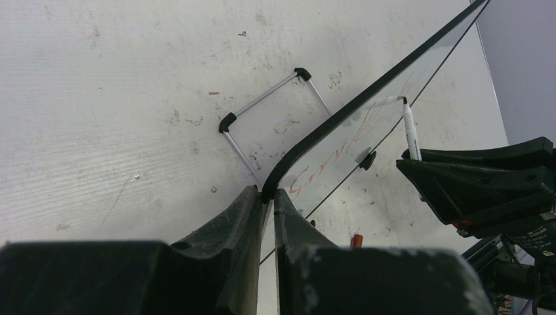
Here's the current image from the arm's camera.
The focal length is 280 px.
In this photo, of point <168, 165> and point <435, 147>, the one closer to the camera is point <168, 165>.
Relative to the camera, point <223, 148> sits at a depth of 32.1 cm.
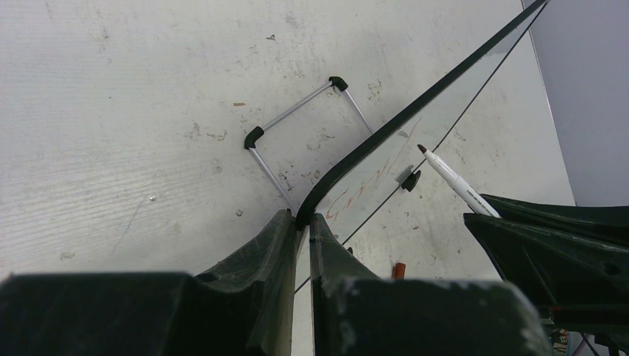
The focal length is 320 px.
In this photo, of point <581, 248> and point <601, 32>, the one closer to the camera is point <581, 248>.
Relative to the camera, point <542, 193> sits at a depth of 63.0 cm.
